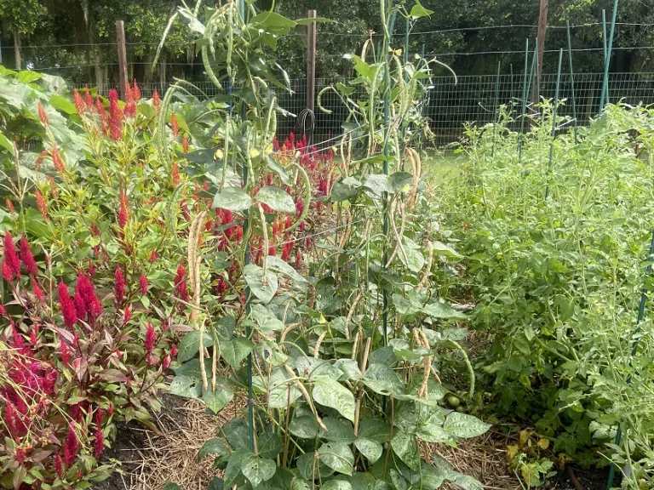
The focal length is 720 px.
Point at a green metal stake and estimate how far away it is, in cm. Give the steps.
Location: (553, 119)
Endpoints: (547, 197), (562, 48)
Span in pixels = √((562 − 547)² + (197 − 48)²) = 150 px
Physical span ≈ 75.4 cm
Depth = focal length × physical span ÷ span in pixels = 720 × 75.4 ÷ 150 = 361.9 cm
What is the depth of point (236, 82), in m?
2.047
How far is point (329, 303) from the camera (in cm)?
240.3
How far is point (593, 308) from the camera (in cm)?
240.5
